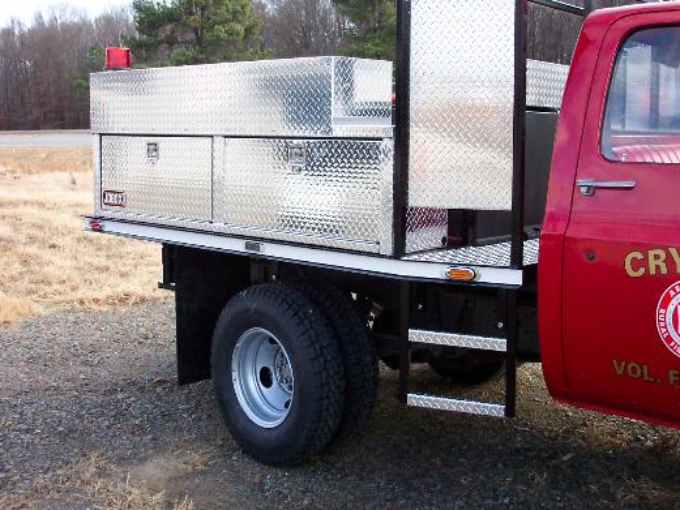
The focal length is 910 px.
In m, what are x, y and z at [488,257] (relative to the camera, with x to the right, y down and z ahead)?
(0.63, 0.01, 3.83)

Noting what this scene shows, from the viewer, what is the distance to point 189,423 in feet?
17.0

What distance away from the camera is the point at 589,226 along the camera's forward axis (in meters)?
3.27

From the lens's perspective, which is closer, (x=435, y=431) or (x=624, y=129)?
(x=624, y=129)

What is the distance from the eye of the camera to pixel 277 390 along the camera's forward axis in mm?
4691

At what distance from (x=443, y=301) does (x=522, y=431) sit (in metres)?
1.24

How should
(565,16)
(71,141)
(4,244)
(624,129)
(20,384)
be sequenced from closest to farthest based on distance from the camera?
1. (624,129)
2. (565,16)
3. (20,384)
4. (4,244)
5. (71,141)

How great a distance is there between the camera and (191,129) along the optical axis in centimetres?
473

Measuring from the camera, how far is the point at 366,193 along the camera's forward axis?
12.9 ft

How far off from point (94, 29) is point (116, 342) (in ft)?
236

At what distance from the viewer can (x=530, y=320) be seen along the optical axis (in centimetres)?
383

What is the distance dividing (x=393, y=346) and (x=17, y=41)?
78338 mm

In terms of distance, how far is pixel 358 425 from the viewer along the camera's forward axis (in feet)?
14.6

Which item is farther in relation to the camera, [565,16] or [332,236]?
[565,16]

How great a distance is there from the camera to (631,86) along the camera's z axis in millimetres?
3339

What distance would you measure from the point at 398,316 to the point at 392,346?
0.49ft

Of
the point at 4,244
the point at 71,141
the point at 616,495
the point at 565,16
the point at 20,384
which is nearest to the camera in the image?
the point at 616,495

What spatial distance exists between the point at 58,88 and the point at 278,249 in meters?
68.8

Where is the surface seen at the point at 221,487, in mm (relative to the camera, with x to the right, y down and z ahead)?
(-563, 1102, 4300)

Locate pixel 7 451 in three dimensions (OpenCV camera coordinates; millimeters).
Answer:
(-1734, 1027, 4721)

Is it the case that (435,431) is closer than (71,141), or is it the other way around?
(435,431)

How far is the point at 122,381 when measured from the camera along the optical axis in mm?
6002

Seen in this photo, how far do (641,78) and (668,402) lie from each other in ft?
3.87
